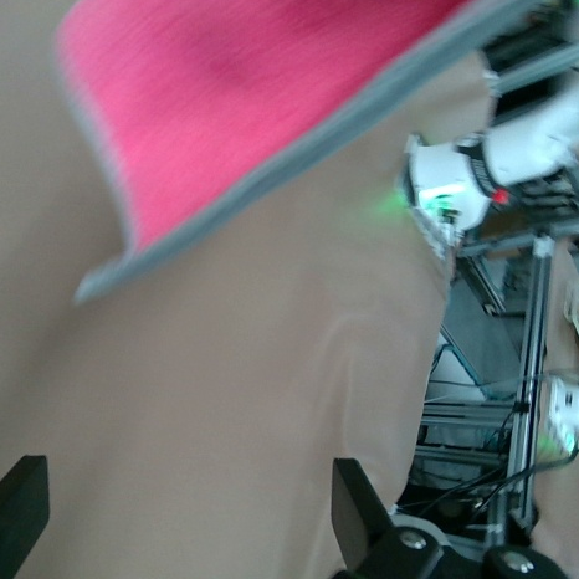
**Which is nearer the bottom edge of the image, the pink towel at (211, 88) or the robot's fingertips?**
the robot's fingertips

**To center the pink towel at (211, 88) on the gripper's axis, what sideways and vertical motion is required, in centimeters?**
right: 0.5 and up: 15.6

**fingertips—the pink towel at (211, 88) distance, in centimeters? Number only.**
18.3

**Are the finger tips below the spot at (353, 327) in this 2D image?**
yes

